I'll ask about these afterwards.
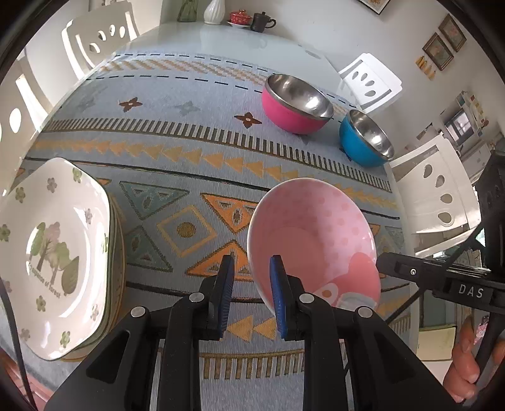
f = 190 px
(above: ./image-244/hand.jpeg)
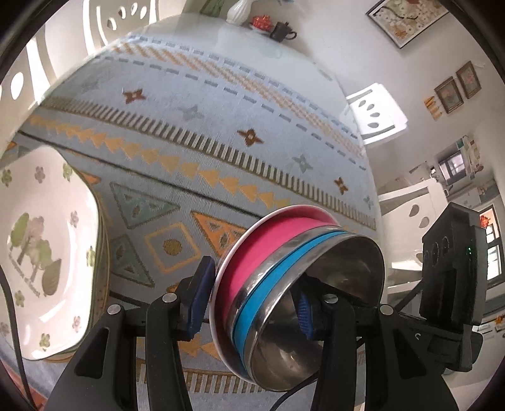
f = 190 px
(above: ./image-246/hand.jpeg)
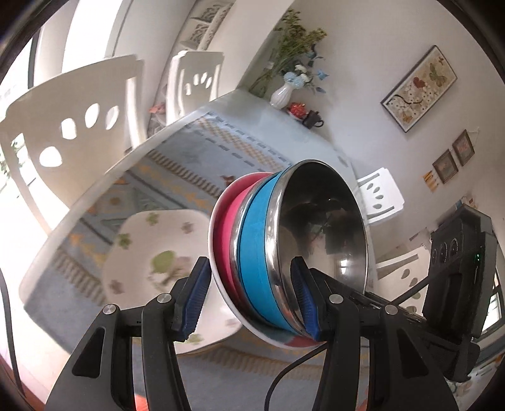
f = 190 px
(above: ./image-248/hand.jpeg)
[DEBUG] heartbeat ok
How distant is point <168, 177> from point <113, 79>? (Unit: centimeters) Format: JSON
{"result_cm": 26.2}
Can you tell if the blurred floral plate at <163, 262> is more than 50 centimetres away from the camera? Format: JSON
{"result": false}
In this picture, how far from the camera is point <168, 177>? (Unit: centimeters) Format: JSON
{"result_cm": 34.7}
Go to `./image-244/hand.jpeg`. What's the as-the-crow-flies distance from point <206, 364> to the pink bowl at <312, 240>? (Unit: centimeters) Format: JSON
{"result_cm": 16.6}
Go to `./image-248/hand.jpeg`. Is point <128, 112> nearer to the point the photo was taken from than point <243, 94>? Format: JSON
{"result": true}
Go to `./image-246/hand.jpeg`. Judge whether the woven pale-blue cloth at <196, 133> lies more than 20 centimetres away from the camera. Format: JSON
{"result": true}
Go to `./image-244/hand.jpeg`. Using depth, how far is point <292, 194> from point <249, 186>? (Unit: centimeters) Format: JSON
{"result_cm": 7.4}
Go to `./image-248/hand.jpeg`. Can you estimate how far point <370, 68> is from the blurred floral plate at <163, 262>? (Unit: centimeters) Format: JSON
{"result_cm": 123.6}
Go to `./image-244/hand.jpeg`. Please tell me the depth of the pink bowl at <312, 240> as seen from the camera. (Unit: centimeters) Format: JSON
{"result_cm": 19.2}
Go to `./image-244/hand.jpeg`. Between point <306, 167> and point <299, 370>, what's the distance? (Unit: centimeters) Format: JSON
{"result_cm": 26.8}
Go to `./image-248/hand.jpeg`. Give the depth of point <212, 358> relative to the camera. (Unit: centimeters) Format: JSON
{"result_cm": 20.9}
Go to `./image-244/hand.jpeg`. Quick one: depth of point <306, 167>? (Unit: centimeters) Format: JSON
{"result_cm": 27.4}
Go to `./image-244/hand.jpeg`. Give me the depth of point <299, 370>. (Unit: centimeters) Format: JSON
{"result_cm": 15.5}
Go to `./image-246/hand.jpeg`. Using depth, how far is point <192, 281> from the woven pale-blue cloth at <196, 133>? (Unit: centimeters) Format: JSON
{"result_cm": 21.3}
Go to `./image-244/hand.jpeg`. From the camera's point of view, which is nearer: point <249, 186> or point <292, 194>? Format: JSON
{"result": "point <292, 194>"}
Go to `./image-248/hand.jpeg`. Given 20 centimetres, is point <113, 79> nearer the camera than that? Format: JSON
{"result": false}
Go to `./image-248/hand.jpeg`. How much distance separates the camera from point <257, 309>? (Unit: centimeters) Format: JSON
{"result_cm": 10.1}
